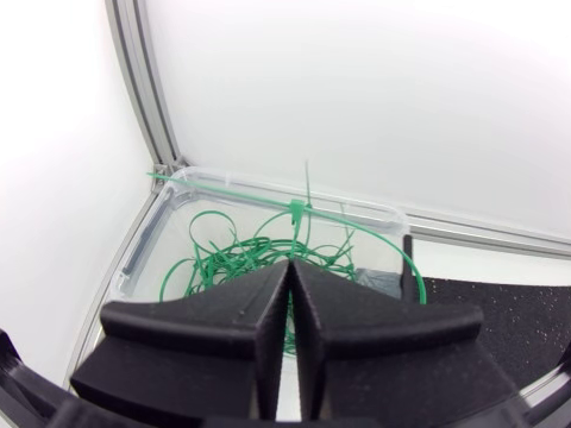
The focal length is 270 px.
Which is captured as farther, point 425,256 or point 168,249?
point 425,256

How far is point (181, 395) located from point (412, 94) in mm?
364

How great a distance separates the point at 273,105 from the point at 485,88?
0.981ft

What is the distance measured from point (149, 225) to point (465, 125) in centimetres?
43.0

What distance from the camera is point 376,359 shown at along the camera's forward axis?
0.125 feet

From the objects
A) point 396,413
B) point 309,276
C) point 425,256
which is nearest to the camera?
point 396,413

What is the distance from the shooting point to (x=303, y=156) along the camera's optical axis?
16.71 inches

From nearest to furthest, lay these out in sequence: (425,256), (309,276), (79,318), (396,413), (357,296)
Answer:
1. (396,413)
2. (357,296)
3. (309,276)
4. (79,318)
5. (425,256)

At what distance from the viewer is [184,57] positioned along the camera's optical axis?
317mm

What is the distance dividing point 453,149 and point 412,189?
0.108 meters

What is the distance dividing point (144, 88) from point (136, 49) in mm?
66

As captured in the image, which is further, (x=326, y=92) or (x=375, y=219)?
(x=326, y=92)

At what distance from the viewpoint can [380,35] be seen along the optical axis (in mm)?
244

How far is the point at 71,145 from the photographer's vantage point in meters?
0.259

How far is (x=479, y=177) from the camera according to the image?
1.197ft

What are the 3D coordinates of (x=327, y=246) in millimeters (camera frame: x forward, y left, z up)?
(337, -53, -42)

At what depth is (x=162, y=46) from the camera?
305 millimetres

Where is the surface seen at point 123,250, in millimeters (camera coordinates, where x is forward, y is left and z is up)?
(395, 274, -66)

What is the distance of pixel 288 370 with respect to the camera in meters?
0.332

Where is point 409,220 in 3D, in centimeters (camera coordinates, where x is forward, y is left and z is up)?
(44.4, -22.0, -1.4)

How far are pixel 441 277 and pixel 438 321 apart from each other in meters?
0.453

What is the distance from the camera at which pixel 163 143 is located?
42.8 centimetres

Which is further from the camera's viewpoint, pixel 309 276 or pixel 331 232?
pixel 331 232
